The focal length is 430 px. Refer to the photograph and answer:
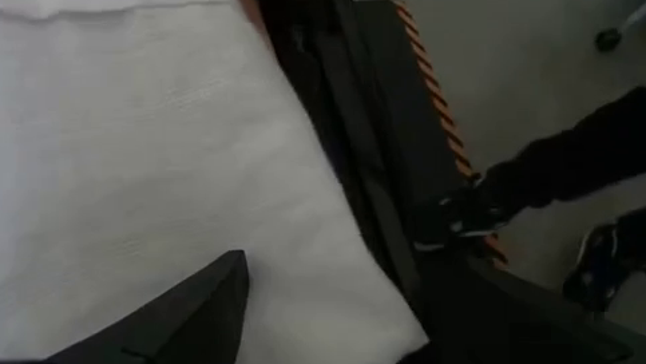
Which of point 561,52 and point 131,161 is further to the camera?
point 561,52

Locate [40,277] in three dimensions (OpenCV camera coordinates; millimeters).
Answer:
(-65, 22, 98)

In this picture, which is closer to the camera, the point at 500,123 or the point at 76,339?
the point at 76,339

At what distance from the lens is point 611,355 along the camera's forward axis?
2.36 inches

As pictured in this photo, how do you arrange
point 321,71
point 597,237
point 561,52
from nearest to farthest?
1. point 321,71
2. point 597,237
3. point 561,52

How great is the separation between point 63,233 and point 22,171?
0.069 ft

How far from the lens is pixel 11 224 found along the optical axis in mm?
102

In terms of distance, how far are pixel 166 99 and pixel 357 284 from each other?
0.243 ft

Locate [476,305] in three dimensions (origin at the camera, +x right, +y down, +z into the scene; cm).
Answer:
(3.4, 2.7, 9.4)

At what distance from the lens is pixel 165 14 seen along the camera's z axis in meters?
0.14

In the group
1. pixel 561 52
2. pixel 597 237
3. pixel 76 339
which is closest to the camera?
pixel 76 339

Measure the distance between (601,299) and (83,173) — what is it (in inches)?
41.14

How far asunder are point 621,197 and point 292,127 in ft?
3.98

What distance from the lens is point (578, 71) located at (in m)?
1.23

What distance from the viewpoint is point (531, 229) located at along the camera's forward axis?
3.275 ft

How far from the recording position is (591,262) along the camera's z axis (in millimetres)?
912

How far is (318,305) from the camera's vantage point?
10.4cm

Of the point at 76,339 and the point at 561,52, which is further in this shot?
the point at 561,52

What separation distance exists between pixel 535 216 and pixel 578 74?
48.4 centimetres

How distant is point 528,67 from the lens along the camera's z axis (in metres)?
1.20

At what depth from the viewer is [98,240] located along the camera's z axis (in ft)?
0.34

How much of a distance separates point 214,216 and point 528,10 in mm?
1447

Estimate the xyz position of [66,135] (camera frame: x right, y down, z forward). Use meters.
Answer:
(-0.068, -0.012, 0.115)
